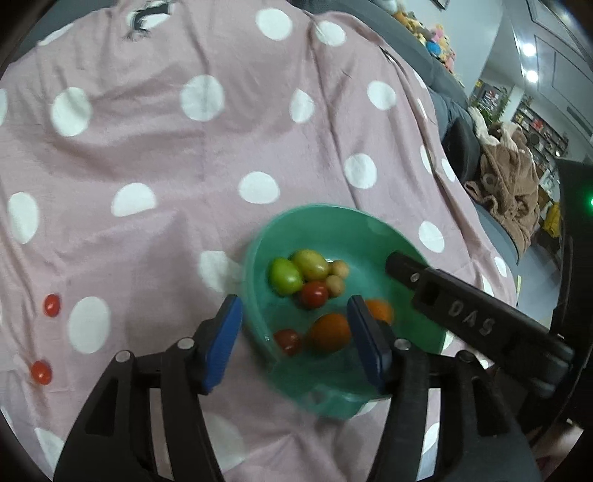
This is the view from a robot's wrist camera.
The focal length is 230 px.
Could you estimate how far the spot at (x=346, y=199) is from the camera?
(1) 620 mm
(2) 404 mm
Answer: 2
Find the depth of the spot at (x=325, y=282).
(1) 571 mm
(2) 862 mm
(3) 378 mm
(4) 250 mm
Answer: 4
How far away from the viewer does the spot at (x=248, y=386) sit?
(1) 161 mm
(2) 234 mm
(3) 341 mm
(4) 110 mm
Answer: 1
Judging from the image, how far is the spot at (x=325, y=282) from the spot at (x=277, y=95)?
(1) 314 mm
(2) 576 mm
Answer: 1
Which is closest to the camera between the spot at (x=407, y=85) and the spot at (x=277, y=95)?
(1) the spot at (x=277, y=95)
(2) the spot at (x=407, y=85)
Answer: 1
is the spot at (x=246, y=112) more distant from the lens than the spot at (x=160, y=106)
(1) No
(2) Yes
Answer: 2
